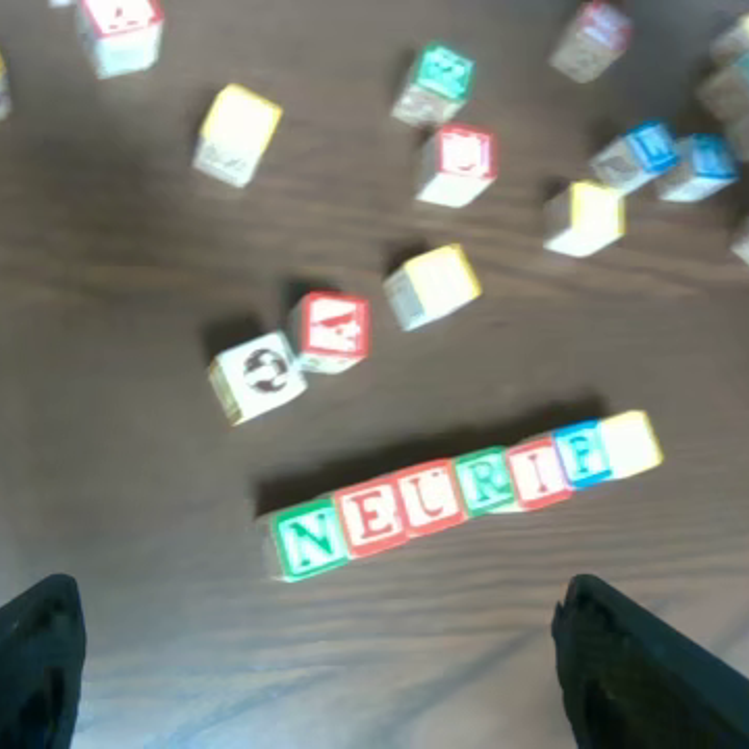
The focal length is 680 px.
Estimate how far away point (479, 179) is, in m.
0.364
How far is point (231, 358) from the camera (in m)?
0.299
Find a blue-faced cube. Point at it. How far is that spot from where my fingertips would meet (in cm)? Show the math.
Where the fingertips would meet: pixel (308, 614), depth ≈ 9.5 cm
Blue-faced cube: pixel (635, 159), depth ≈ 40.6 cm
Forward = object depth − fingertip depth = 40.6 − 9.5 = 31.1 cm
Right of the fingertips ≈ 19.4 cm
Down from the fingertips ≈ -16.5 cm
Distance = √(forward² + right² + down²) = √(31.1² + 19.4² + (-16.5)²) = 40.2 cm
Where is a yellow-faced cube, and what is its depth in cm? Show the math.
Location: (585, 215)
Edge pixels: (546, 219), (623, 219)
Apparent size = 623 − 546 = 77 px
Physical size ≈ 4.2 cm
Distance from the camera = focal length × physical size ÷ apparent size = 680 × 4.2 ÷ 77 = 37.1 cm
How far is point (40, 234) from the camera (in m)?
0.316
